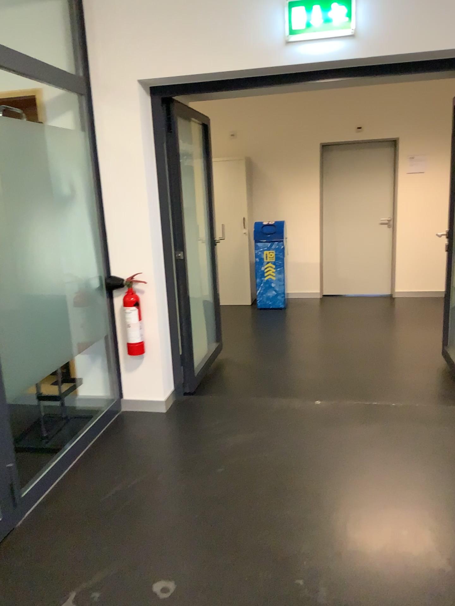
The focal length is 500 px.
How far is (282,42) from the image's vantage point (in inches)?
106

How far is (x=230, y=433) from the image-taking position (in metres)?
3.00

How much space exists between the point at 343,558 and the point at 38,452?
1.72 meters

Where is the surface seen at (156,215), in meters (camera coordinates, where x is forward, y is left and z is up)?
(3.19, 0.44, 0.51)

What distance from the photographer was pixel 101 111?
117 inches

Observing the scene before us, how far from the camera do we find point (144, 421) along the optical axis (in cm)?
320

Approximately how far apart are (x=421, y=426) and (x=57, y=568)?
208 cm

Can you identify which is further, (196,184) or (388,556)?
(196,184)

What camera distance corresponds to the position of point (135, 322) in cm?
320

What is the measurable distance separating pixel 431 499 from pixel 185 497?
112 centimetres

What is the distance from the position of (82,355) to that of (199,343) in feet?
3.66

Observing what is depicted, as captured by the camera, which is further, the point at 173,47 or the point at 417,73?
the point at 417,73

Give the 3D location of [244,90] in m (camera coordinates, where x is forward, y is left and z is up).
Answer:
(3.19, -0.11, 1.31)

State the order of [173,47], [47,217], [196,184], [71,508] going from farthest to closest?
[196,184] → [173,47] → [47,217] → [71,508]

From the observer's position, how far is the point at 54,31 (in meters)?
2.98

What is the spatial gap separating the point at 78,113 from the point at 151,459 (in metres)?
2.05

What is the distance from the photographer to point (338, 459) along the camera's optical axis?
104 inches

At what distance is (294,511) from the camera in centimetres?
223

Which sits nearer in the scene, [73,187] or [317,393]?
[73,187]

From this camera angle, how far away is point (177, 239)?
339 centimetres

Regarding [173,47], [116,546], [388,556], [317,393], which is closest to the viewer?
[388,556]

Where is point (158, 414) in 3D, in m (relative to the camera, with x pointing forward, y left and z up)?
(3.30, 0.44, -0.77)

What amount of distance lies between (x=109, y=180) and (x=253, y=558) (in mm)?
2190
